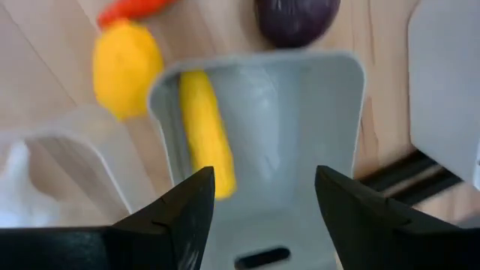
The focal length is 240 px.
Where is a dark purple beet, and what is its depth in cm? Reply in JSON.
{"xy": [294, 21], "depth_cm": 16.3}
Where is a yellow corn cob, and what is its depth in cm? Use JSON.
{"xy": [211, 152], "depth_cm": 20.1}
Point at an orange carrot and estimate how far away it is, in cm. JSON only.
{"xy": [130, 11], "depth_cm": 16.4}
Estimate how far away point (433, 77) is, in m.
0.236
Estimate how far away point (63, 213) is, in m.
0.229
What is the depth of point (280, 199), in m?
0.283
